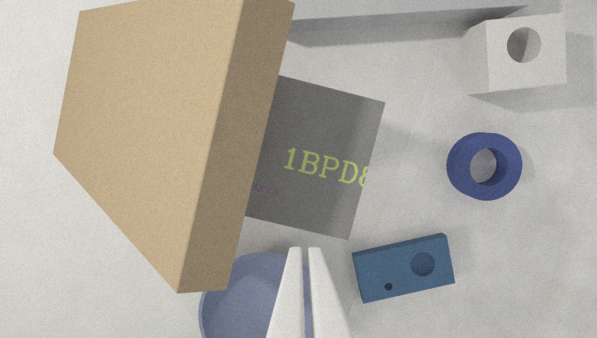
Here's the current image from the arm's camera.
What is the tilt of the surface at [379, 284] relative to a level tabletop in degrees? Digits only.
0
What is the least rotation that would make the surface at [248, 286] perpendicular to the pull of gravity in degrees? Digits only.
0
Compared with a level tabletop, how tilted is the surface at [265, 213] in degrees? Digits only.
0
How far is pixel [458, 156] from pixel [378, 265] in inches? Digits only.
5
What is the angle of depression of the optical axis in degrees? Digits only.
83
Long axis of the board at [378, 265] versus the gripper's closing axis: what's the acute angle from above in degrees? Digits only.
13
